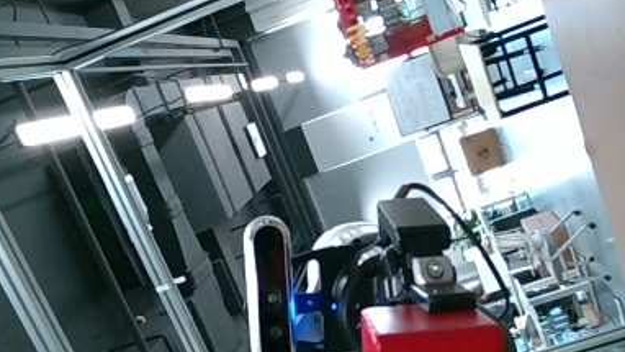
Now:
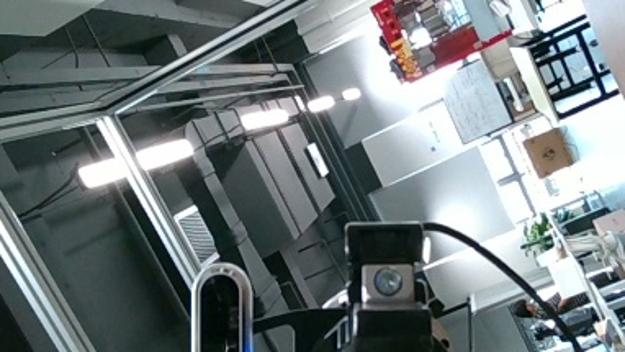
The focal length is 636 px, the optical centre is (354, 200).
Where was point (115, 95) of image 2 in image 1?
[73, 51]
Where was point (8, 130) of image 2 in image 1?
out of view
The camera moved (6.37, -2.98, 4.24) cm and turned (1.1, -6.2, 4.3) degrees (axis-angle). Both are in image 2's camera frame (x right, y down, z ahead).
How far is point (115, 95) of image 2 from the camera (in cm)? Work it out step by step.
In image 1: (73, 51)
Lens distortion: small
Corrected for the turn = (73, 51) rotated by (-1.1, 6.2, -4.3) degrees = (143, 88)
Parallax in x = 143 − 115 = 28 px
Pixels from centre = 143 − 354 = -211 px
Depth = (focal length × move right − pixels from centre × move ahead) / parallax = (636 × 6.37 − (-211) × 4.24) / 28 = (4051.32 − (-894.64)) / 28 = 4945.96 / 28 = 176.6 cm
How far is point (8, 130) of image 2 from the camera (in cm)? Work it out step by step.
In image 1: out of view, so can't triangulate
Depth ≈ 124.0 cm
